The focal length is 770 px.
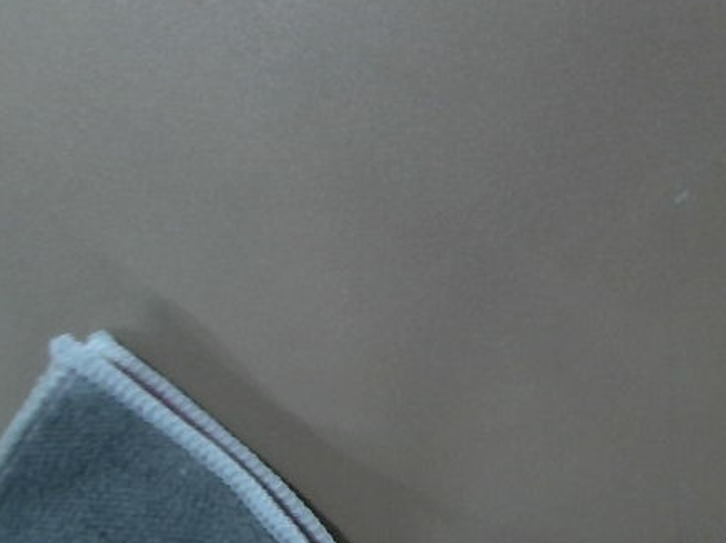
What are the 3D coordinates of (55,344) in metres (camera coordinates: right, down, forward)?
(-0.077, 0.018, 0.188)

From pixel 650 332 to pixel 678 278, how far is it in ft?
0.042

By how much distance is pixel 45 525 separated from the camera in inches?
7.50

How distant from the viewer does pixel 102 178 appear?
0.184 metres

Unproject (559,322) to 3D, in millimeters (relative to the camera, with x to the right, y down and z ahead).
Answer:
(42, 11, 168)

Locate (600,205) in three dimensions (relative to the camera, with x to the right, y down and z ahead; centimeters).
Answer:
(5.0, -1.4, 16.6)

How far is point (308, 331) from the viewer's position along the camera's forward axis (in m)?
0.178

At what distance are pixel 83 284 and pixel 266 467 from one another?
2.52 inches

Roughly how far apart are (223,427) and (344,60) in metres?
0.090

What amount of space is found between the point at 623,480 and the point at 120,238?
128 millimetres

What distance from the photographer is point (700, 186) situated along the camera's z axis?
162 millimetres

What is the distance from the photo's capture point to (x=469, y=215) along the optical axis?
0.558ft

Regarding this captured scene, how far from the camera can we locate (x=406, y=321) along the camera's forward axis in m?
0.174

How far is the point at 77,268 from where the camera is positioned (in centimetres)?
18.7

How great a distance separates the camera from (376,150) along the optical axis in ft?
0.567

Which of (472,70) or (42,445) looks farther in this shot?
(42,445)

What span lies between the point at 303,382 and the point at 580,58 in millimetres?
93

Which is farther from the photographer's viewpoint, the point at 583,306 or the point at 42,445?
the point at 42,445

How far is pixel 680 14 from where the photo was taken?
16.1cm

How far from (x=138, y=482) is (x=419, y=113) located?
0.364 ft
